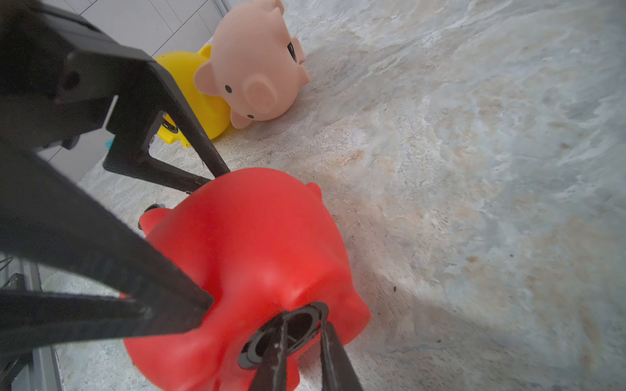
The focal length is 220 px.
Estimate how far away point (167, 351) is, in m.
0.08
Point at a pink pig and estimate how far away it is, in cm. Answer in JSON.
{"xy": [253, 72], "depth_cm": 22.3}
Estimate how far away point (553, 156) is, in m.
0.14
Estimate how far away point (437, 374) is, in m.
0.12
